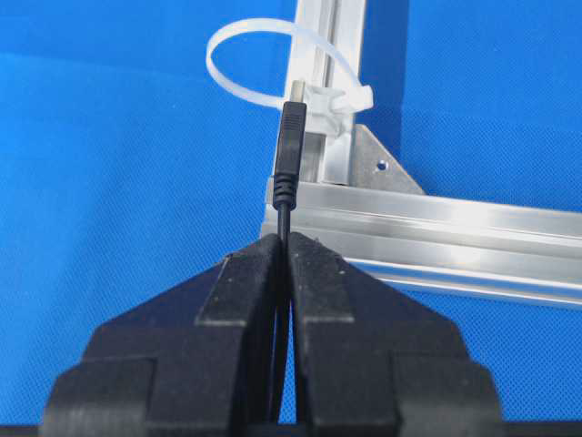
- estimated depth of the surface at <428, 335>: 8.0 centimeters
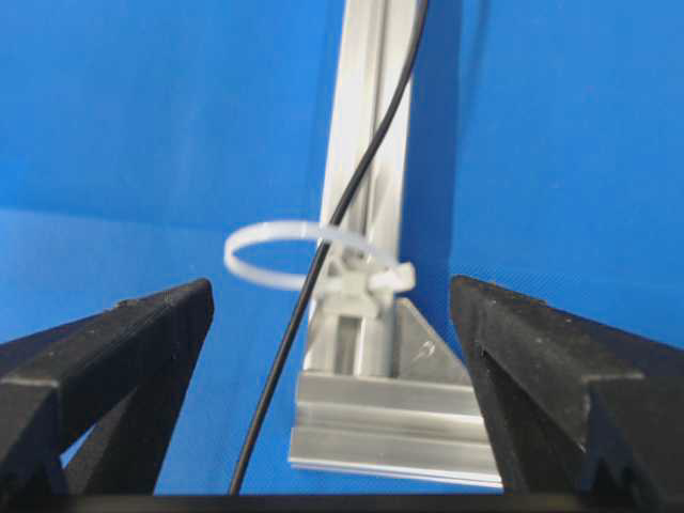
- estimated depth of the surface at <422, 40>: 30.9 centimeters
